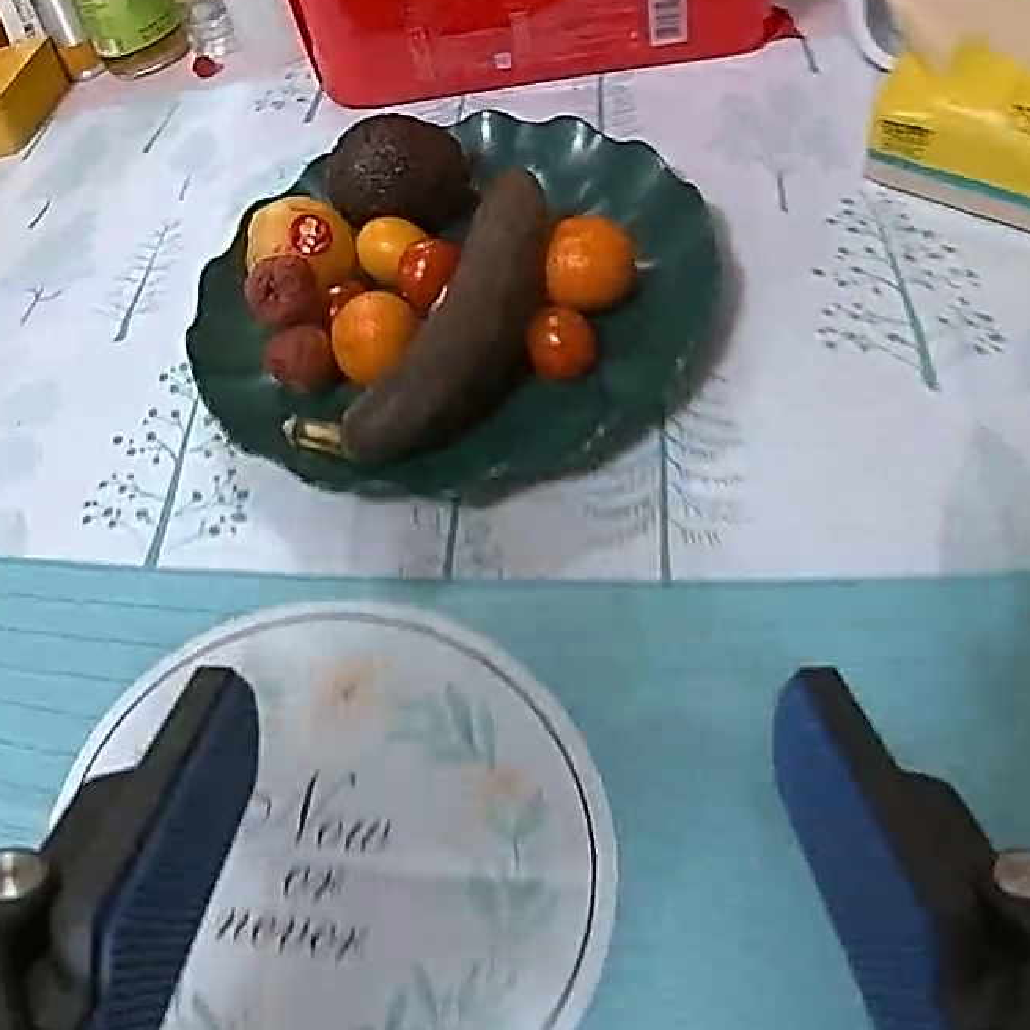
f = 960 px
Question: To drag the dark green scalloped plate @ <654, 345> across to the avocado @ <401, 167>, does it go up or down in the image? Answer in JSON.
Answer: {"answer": "up"}

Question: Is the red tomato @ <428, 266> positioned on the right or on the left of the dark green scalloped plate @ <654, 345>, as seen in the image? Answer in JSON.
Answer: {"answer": "left"}

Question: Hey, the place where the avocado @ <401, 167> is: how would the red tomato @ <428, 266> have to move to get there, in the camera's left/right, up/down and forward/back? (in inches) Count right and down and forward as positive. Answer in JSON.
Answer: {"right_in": -0.6, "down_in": -2.1, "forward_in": 1.1}

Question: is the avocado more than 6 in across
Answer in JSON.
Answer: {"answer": false}

